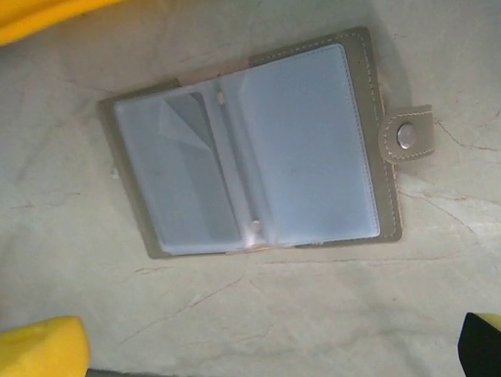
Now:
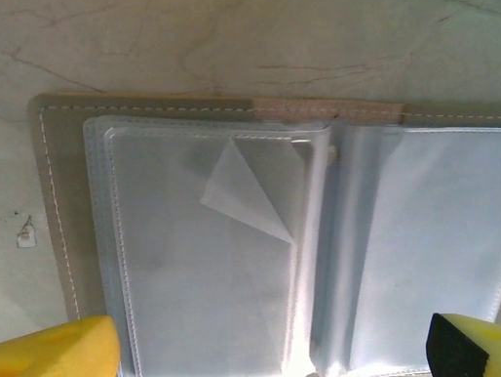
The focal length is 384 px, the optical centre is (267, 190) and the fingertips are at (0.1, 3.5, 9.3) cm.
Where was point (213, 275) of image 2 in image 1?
[180, 175]
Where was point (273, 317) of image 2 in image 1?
[218, 198]
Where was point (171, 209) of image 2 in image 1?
[150, 141]
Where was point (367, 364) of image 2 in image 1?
[291, 234]
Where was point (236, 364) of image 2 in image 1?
[212, 233]
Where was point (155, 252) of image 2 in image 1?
[153, 167]
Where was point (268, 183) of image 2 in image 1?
[186, 117]
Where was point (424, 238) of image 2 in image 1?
[286, 136]
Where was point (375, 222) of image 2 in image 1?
[251, 130]
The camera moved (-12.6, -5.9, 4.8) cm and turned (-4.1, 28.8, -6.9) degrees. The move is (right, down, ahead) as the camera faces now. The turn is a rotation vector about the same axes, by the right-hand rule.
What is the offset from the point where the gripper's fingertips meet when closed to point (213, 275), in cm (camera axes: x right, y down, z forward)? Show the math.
Same point in image 1: (180, 175)
Lens distortion: small
Corrected for the turn = (180, 175) rotated by (4.1, -28.8, 6.9) degrees = (-69, 110)
Parallax in x = -69 − 213 = -282 px
Pixels from centre = -69 − 267 = -336 px
Depth = (focal length × move right − pixels from centre × move ahead) / parallax = (384 × (-12.6) − (-336) × 4.8) / (-282) = (-4838.4 − (-1612.8)) / (-282) = -3225.6 / (-282) = 11.4 cm
Right of the camera = (x − centre x) × depth / focal length = (213 − 267) × 11.4 / 384 = -1.6 cm
Down from the camera = (y − centre y) × depth / focal length = (275 − 190) × 11.4 / 384 = 2.5 cm
From the fingertips = (right, down, depth) − fingertips = (-1.6, 2.5, 11.4) − (0.1, 3.5, 9.3) = (-1.7, -1.0, 2.1) cm
Between the fingers? no
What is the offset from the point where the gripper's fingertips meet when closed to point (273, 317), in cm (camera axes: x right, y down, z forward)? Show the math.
Same point in image 1: (218, 198)
Lens distortion: small
Corrected for the turn = (218, 198) rotated by (4.1, -28.8, 6.9) degrees = (-12, 148)
Parallax in x = -12 − 273 = -285 px
Pixels from centre = -12 − 267 = -279 px
Depth = (focal length × move right − pixels from centre × move ahead) / parallax = (384 × (-12.6) − (-279) × 4.8) / (-285) = (-4838.4 − (-1339.2)) / (-285) = -3499.2 / (-285) = 12.3 cm
Right of the camera = (x − centre x) × depth / focal length = (273 − 267) × 12.3 / 384 = 0.2 cm
Down from the camera = (y − centre y) × depth / focal length = (317 − 190) × 12.3 / 384 = 4.1 cm
From the fingertips = (right, down, depth) − fingertips = (0.2, 4.1, 12.3) − (0.1, 3.5, 9.3) = (0.1, 0.6, 3.0) cm
Between the fingers? no
